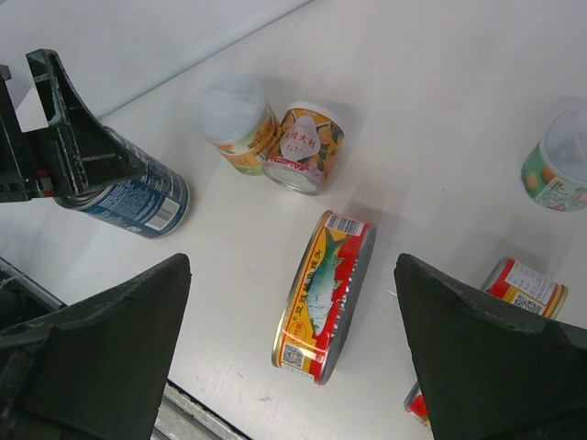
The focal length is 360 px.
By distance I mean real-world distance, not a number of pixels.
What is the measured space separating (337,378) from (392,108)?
0.283m

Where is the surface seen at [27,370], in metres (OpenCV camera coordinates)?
(-0.046, 0.026, 0.060)

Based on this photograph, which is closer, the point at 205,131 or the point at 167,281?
the point at 167,281

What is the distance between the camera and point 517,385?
0.066 m

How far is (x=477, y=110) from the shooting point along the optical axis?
365 mm

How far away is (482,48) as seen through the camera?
38.4cm

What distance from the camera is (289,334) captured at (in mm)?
283

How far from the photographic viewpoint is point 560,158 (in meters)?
0.267

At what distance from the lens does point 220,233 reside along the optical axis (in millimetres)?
404

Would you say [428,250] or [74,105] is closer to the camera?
[74,105]

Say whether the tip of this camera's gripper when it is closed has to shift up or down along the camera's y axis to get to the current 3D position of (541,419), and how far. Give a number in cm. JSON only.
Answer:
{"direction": "down", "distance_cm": 1.9}

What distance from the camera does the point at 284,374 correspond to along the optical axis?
339 mm

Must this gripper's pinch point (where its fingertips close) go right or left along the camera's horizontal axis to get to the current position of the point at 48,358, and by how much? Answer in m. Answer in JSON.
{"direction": "left", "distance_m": 0.044}

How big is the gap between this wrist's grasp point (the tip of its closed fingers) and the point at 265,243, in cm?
23.8

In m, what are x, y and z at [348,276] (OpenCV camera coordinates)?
(0.041, 0.045, 0.283)

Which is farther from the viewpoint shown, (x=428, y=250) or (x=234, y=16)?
(x=234, y=16)

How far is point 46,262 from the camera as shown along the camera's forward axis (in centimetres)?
46.3

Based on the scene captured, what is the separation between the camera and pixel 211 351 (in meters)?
0.366

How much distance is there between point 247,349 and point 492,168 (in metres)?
0.299

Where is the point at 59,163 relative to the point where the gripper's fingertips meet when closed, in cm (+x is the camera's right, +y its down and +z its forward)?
(-16.8, -5.7, 10.5)

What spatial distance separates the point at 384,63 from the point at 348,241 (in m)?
0.238

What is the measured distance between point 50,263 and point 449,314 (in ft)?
1.687

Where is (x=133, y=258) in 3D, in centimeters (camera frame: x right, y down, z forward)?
(-19.5, 4.6, 42.8)

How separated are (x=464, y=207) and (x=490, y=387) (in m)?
0.294

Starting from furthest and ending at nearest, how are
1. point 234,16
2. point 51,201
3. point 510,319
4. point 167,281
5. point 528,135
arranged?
point 51,201, point 234,16, point 528,135, point 167,281, point 510,319

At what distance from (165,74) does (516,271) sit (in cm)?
47.3

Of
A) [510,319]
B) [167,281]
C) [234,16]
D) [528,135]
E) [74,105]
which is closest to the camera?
[510,319]
